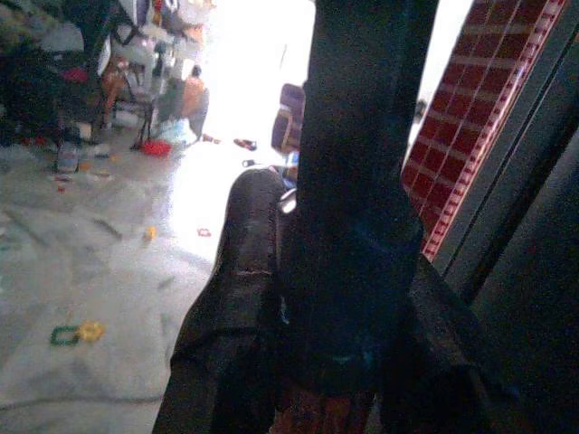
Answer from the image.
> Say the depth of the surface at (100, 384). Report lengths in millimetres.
829 millimetres
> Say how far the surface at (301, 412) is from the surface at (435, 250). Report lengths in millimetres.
523 millimetres
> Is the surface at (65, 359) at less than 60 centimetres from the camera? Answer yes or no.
No
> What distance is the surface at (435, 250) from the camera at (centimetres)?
54.8 centimetres
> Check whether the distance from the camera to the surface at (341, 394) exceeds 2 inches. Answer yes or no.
Yes
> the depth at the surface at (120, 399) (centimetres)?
81.4 centimetres
